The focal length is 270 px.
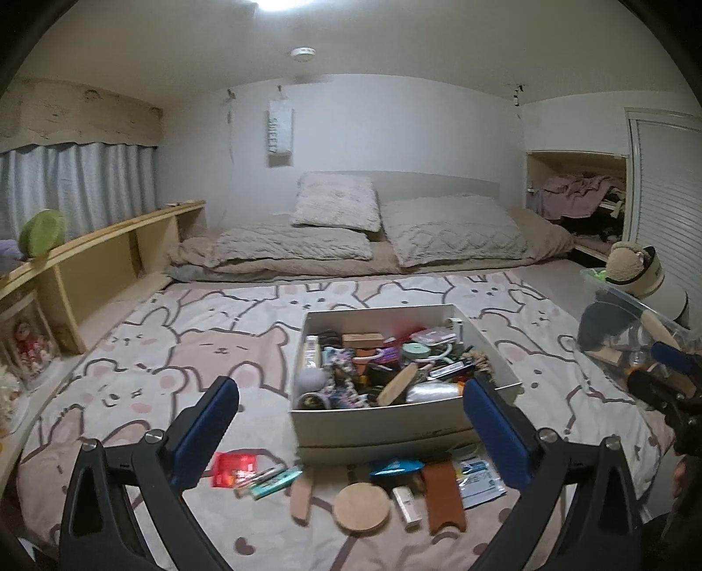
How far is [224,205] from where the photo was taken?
4.212ft

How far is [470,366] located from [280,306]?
1.927ft

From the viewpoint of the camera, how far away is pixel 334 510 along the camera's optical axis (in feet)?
0.811

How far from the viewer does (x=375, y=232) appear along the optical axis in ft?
3.819

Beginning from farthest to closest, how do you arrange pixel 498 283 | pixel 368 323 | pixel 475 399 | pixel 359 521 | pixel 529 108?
pixel 529 108 > pixel 498 283 > pixel 368 323 > pixel 359 521 > pixel 475 399

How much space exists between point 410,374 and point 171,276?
1.027 meters

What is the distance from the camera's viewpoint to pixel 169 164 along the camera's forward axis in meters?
1.128

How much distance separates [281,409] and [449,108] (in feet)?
5.279

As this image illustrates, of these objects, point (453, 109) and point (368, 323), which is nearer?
point (368, 323)

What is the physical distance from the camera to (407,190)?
52.78 inches

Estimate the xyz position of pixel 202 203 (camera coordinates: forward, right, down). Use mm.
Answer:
(1231, -784, -525)

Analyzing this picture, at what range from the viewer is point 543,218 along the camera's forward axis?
1191 millimetres

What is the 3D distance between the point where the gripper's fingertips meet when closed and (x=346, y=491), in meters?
0.239

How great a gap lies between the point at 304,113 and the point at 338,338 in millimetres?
1210

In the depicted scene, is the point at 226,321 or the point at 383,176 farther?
the point at 383,176

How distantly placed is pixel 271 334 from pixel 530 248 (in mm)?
1188

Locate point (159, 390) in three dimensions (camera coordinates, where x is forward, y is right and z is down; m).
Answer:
(0.427, -0.382, 0.180)

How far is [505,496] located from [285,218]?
1269 millimetres

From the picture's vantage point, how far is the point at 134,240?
95.0 centimetres

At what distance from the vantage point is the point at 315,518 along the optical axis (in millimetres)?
245

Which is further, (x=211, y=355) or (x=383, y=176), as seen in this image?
(x=383, y=176)

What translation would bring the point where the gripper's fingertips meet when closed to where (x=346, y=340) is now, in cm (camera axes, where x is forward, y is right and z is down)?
(35.3, -0.3, 3.6)

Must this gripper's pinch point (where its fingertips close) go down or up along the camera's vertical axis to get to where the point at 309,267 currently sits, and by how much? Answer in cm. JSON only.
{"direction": "up", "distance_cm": 16.2}

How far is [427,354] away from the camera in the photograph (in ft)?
1.448

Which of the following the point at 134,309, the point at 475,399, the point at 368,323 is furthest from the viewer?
the point at 134,309

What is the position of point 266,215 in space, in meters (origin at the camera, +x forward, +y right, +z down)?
(1.335, -0.433, -0.455)

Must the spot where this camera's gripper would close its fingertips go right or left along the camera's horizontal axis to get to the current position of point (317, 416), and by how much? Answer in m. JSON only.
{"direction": "left", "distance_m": 0.035}
